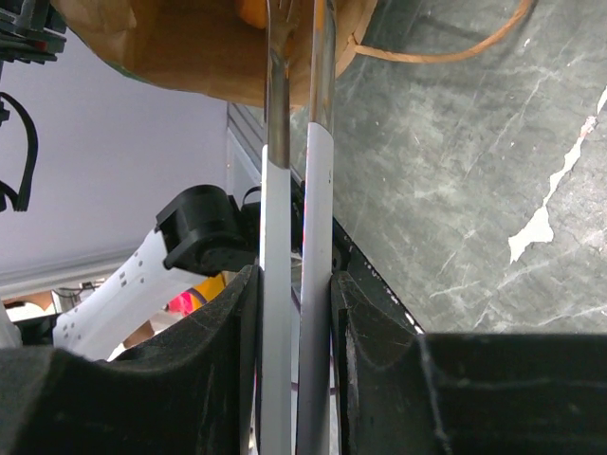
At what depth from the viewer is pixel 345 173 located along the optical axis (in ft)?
1.258

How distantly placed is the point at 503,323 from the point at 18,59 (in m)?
0.327

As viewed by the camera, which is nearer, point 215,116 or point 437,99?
point 437,99

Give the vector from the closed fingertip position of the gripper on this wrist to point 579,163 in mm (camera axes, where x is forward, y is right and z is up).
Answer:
(39, 131, 48)

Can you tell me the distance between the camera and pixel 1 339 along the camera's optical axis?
1.275ft

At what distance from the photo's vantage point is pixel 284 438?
11.3 cm

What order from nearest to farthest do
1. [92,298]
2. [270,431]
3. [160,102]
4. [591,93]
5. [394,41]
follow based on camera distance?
[270,431] → [591,93] → [394,41] → [92,298] → [160,102]

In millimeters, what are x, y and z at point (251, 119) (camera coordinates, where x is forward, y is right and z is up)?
(597, -74, 156)

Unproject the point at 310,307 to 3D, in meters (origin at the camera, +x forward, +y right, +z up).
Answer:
(0.123, 0.002, -0.024)

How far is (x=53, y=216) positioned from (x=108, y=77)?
245 mm

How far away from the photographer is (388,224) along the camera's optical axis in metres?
0.336

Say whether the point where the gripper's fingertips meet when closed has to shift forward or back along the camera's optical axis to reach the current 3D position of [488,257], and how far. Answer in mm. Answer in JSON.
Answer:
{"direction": "forward", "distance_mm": 98}

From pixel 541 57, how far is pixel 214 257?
0.311m

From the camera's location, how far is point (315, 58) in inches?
6.21

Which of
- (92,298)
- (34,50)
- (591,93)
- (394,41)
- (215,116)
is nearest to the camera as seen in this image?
(591,93)

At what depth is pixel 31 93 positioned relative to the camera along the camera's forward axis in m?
0.546

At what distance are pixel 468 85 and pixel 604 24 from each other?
0.252 feet

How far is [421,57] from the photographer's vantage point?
26.2cm

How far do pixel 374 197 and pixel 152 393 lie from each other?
1.028ft

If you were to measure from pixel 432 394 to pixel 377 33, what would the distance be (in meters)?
0.320

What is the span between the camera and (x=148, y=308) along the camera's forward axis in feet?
1.471

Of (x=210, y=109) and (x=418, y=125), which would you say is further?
(x=210, y=109)

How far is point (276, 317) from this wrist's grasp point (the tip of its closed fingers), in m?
0.026

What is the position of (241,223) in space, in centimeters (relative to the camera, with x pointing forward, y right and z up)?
(42.8, -6.4, 0.4)

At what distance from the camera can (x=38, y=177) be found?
0.617 meters

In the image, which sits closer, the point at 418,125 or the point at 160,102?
the point at 418,125

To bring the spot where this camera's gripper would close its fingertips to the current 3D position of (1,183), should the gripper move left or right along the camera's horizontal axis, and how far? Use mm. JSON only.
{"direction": "left", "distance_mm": 211}
